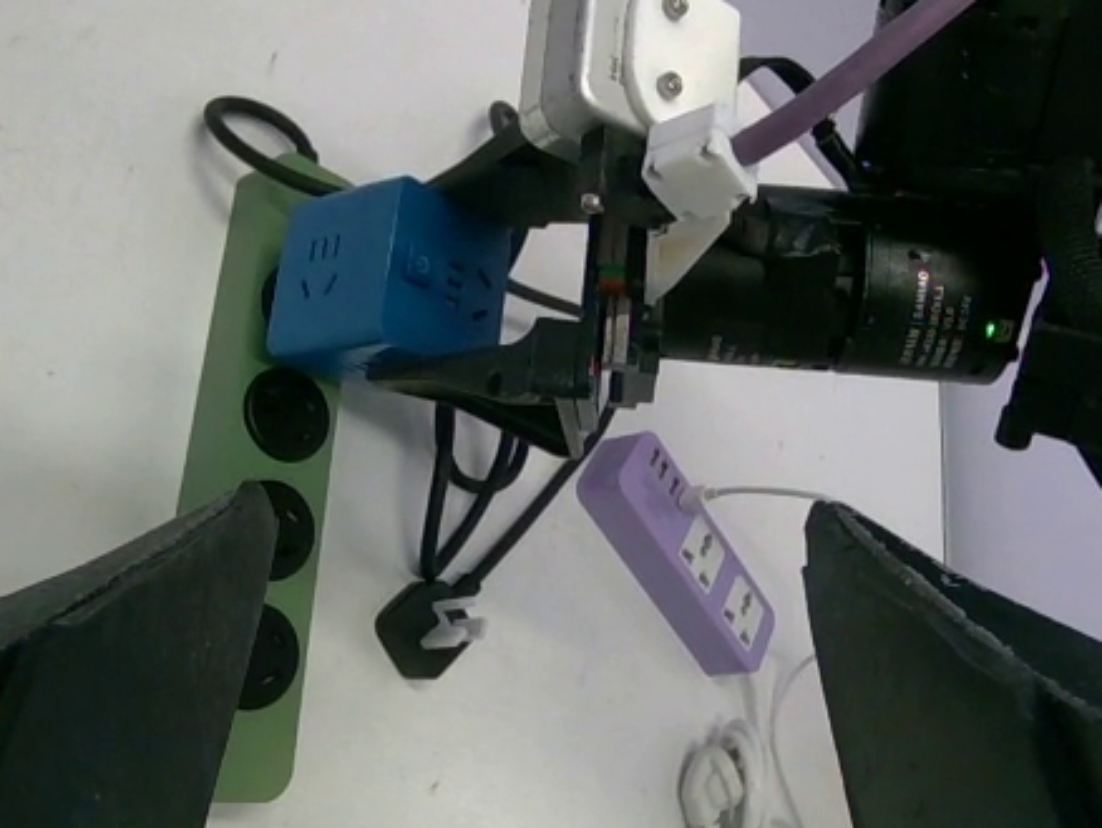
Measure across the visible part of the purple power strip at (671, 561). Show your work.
Actual span: about 5.7 cm
Edge pixels: (640, 583), (718, 528)
Span in pixels = sqrt((718 - 640)^2 + (583 - 528)^2) = 95 px
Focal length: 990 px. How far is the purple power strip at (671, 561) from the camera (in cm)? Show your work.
Depth = focal length * actual span / span in pixels = 990 * 5.7 / 95 = 59.4 cm
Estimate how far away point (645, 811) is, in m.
0.523
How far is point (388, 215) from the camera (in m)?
0.326
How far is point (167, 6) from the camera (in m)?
0.408
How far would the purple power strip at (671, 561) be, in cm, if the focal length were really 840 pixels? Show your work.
Depth = focal length * actual span / span in pixels = 840 * 5.7 / 95 = 50.4 cm
